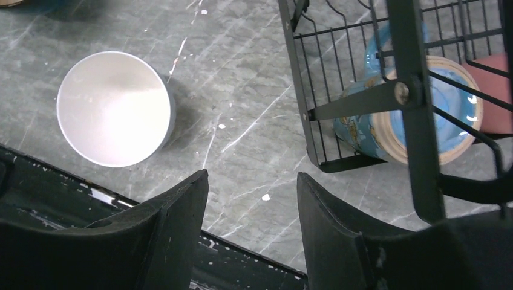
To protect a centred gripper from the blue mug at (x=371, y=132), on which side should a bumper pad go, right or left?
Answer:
right
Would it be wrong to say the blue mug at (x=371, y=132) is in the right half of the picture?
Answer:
no
